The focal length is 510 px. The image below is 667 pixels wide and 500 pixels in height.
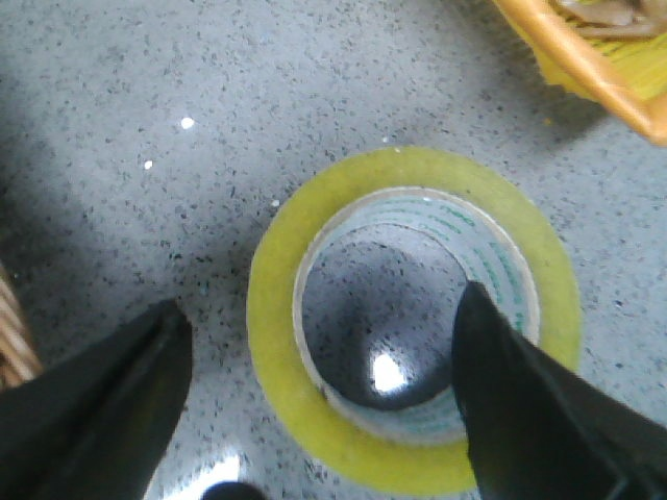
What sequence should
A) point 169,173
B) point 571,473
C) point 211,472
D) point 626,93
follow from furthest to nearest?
point 169,173 → point 211,472 → point 626,93 → point 571,473

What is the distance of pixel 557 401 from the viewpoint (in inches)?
3.15

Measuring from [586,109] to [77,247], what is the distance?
23.1cm

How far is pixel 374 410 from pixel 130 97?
16.5 centimetres

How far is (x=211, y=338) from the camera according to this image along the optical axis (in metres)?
0.203

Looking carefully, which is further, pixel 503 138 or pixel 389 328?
pixel 503 138

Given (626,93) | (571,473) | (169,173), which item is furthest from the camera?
(169,173)

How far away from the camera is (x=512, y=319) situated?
176 mm

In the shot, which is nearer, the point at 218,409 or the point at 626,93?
the point at 626,93

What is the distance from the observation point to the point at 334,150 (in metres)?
0.224

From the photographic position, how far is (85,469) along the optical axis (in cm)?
7.6

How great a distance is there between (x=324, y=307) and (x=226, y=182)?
0.067 metres

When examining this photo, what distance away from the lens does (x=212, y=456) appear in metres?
0.194

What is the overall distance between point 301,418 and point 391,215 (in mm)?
85

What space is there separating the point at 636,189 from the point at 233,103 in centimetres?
18.5

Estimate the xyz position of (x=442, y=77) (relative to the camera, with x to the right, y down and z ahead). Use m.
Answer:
(0.050, -0.069, 0.236)

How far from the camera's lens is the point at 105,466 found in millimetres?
81

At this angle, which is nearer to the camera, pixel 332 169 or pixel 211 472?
pixel 332 169

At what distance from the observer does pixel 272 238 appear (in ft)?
0.538

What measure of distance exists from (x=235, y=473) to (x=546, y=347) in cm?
12.2

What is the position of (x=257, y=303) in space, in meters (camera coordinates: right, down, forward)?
(-0.024, 0.024, 0.159)

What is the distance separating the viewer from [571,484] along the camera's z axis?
74 mm

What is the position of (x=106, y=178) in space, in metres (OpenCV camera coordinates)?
(-0.094, -0.020, 0.213)
